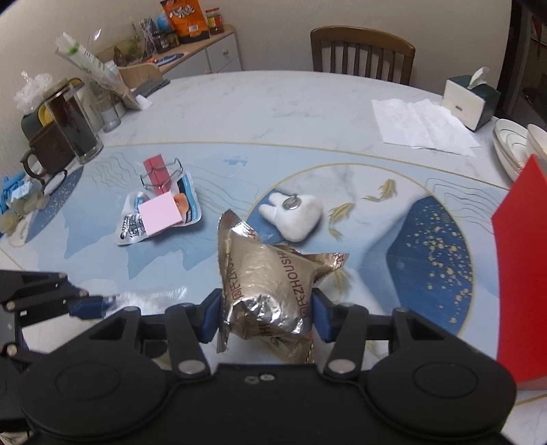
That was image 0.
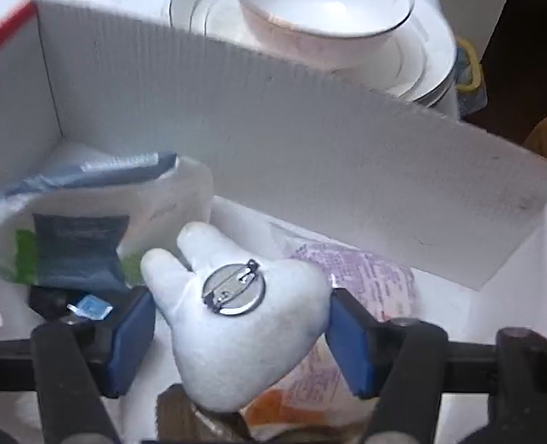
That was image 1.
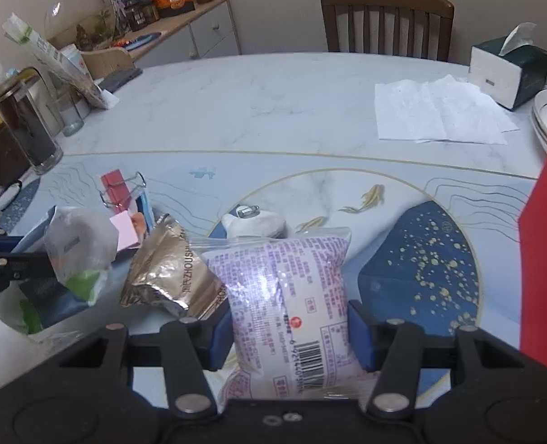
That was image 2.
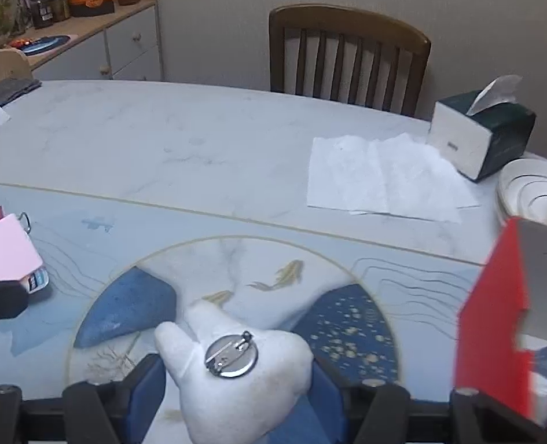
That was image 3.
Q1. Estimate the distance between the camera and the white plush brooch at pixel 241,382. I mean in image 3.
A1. The white plush brooch at pixel 241,382 sits about 12.6 cm away.

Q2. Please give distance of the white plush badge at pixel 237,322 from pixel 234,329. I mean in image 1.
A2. About 0.2 cm apart.

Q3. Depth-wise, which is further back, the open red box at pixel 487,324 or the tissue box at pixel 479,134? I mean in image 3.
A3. The tissue box lies farther out.

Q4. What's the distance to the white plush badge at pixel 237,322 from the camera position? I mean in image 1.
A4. 13.2 cm.

